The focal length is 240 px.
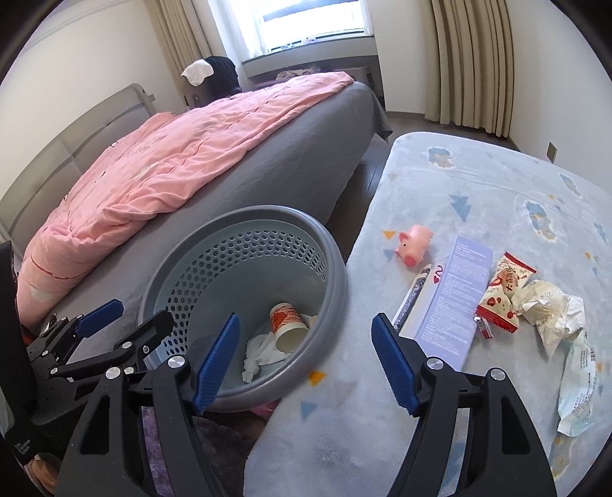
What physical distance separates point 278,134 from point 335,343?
1.609 feet

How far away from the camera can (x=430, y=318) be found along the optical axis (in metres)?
0.157

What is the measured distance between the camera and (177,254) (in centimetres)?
31.0

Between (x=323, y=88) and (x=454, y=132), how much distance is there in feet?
3.969

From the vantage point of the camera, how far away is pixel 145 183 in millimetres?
368

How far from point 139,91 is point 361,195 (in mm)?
2281

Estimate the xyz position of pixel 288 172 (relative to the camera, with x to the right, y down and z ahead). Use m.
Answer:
(-0.040, -0.180, 0.486)

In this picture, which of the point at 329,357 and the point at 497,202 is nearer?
the point at 329,357

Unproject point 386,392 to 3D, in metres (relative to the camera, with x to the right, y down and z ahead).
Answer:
(0.063, 0.108, 0.155)

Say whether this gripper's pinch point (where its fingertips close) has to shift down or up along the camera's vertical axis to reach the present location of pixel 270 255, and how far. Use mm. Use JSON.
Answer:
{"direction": "up", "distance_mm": 38}

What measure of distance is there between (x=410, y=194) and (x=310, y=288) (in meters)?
0.215

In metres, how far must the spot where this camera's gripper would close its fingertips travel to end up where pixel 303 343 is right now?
0.061

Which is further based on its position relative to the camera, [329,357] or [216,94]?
[216,94]

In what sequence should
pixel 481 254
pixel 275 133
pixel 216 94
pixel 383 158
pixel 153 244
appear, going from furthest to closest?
1. pixel 216 94
2. pixel 383 158
3. pixel 275 133
4. pixel 153 244
5. pixel 481 254

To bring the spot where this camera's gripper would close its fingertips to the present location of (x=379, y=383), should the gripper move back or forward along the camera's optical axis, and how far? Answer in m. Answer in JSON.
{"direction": "forward", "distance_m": 0.033}

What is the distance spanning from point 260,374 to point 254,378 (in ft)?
0.049

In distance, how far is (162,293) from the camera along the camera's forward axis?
11.26 inches

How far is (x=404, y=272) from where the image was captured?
0.734 feet

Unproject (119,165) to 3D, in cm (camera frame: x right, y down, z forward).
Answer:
(-100.9, -48.6, 89.1)

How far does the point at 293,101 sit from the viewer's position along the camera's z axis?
59.0cm

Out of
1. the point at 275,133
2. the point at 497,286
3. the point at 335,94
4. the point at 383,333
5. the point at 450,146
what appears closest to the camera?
the point at 383,333

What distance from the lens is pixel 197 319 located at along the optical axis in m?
0.341

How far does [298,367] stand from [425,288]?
0.415 feet

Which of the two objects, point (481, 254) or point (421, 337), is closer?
point (421, 337)

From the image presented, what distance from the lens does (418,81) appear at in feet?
4.198

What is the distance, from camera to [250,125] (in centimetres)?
52.2

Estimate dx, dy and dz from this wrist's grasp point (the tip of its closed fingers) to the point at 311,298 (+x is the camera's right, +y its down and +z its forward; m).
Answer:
(0.007, 0.038, 0.282)
